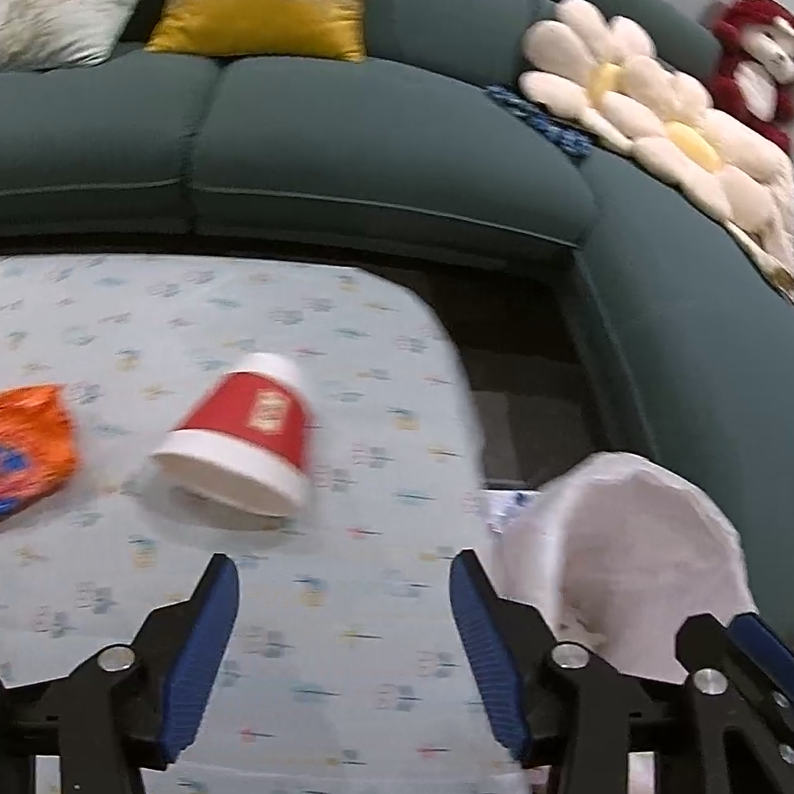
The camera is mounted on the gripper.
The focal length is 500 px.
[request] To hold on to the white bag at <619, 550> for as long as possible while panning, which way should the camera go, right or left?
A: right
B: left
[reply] A
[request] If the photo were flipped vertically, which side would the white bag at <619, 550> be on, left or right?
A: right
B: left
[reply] A
